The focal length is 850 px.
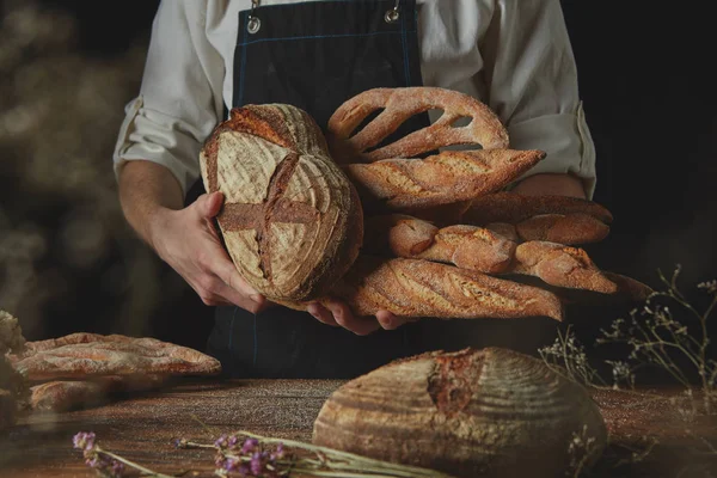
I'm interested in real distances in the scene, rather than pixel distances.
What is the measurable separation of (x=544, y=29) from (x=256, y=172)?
86cm

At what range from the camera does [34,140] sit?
1.53m

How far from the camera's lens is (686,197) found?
7.44ft

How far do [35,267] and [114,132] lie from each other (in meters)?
0.73

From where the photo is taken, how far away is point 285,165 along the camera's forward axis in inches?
48.0

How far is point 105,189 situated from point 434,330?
92 cm

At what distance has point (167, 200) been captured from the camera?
6.03 ft

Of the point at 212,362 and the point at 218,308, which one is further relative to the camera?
the point at 218,308

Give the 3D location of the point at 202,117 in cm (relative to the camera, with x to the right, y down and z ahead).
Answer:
(-36, -28, 196)

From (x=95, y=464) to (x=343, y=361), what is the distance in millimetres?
887

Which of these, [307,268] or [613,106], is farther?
[613,106]

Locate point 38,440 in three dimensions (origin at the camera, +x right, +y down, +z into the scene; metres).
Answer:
(-0.41, 0.26, 1.08)

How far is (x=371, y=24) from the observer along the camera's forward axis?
5.59 feet

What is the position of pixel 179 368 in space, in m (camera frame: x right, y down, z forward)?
(-0.31, 0.23, 1.47)

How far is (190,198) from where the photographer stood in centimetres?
234

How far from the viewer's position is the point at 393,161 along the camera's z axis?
1293 millimetres

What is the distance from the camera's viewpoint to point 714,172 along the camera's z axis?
227cm

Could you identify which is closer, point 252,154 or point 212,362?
point 252,154

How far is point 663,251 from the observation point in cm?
230

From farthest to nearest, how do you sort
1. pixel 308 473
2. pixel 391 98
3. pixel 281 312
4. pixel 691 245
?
pixel 691 245, pixel 281 312, pixel 391 98, pixel 308 473

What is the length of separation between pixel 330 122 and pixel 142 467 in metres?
0.73

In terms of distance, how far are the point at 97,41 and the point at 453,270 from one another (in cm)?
108

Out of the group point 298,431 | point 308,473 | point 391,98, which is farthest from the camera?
point 391,98
